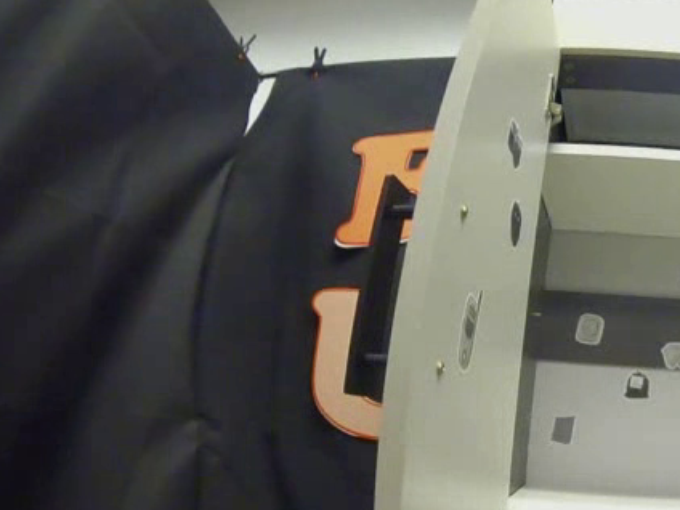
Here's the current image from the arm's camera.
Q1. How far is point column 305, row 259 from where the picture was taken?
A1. 1.212 meters

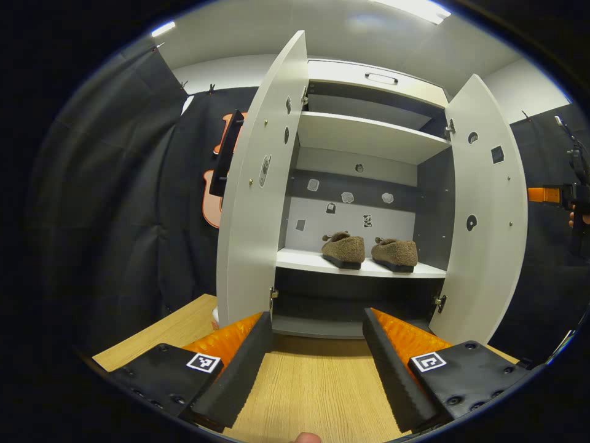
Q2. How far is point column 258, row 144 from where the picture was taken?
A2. 0.243 meters

